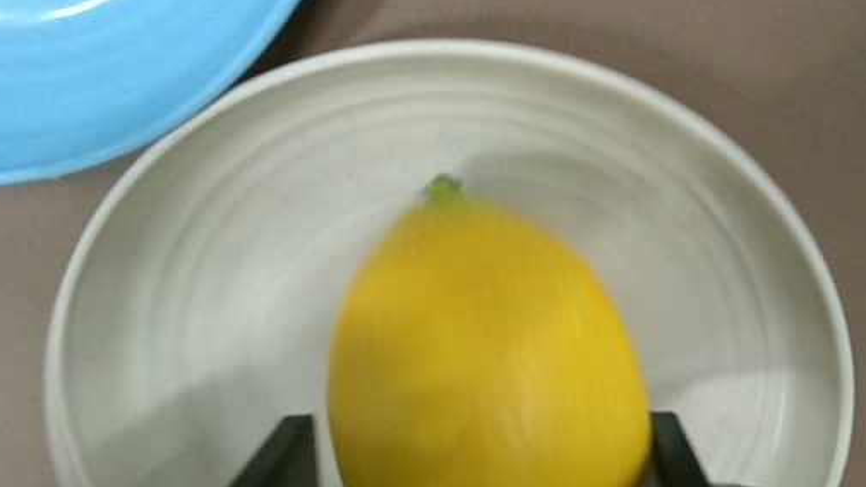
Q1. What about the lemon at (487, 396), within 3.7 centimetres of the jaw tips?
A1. no

